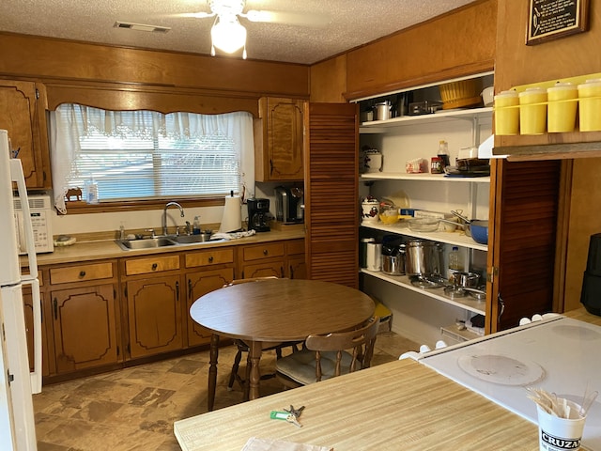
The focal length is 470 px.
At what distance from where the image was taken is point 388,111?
365cm

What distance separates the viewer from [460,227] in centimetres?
332

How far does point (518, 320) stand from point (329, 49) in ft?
7.97

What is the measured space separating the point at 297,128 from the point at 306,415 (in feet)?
10.7

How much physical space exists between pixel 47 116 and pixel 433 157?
2.91 m

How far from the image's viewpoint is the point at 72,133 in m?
3.61

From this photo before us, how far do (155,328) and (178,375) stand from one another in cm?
40

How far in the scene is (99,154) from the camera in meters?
3.75

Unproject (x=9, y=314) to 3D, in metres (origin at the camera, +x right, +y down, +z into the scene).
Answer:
(-1.14, 0.35, 1.83)

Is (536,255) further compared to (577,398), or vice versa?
(536,255)

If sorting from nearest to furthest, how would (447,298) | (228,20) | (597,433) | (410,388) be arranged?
1. (597,433)
2. (410,388)
3. (228,20)
4. (447,298)

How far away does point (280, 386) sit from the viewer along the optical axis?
3125 millimetres

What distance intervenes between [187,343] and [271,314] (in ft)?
5.08

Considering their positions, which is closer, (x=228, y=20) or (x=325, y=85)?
(x=228, y=20)

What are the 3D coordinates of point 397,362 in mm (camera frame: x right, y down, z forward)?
(326, 458, 1565)

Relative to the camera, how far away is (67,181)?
362 centimetres

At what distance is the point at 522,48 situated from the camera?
124cm

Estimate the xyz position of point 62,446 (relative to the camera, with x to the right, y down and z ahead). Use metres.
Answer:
(-1.29, 1.19, 2.52)

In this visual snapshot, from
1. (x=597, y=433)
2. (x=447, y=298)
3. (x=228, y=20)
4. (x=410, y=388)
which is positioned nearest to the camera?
(x=597, y=433)

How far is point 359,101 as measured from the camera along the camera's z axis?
12.6ft

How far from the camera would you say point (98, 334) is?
3301mm

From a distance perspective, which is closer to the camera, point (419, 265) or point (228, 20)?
point (228, 20)

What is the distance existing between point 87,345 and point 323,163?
216 centimetres
